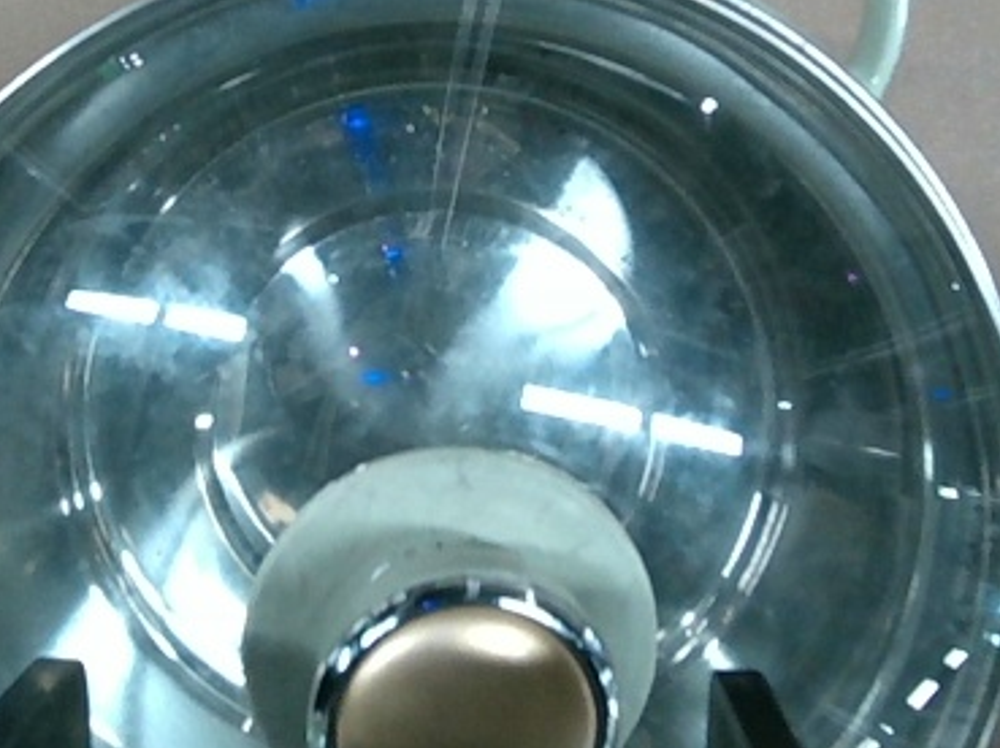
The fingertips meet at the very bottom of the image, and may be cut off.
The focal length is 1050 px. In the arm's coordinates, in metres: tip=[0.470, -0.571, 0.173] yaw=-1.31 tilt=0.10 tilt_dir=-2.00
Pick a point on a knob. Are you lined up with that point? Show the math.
Knob: pixel (464, 719)
Spot straight below the gripper: (400, 723)
Error right in the image ≈ 0.008 m
Error up in the image ≈ 0.012 m
Image right, in the arm's axes = (cos(yaw), sin(yaw)) = (cos(-1.31), sin(-1.31)) = (0.258, -0.966)
Image up, in the arm's axes = (-sin(yaw), cos(yaw)) = (0.966, 0.258)
Move = error right × image right + error up × image up = 0.008 × (0.258, -0.966) + 0.012 × (0.966, 0.258) = (0.014, -0.005) m
New position = tip + move = (0.470, -0.571) + (0.014, -0.005) = (0.484, -0.576) m
Length of the move = √(0.014² + (-0.005)²) = 0.015 m
Lined up (within 0.02 m)? 0.015 < 0.02, so yes
